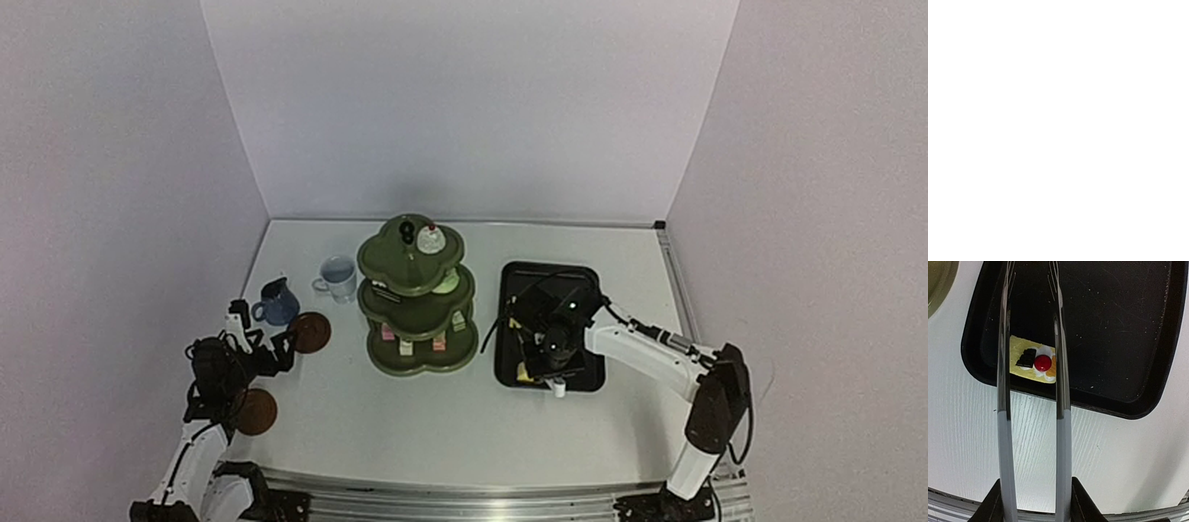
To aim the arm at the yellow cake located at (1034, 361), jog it 0.1 inches left and 1.6 inches up.
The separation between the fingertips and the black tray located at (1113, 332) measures 7.3 inches.
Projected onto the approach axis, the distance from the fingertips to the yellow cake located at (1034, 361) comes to 3.5 inches.
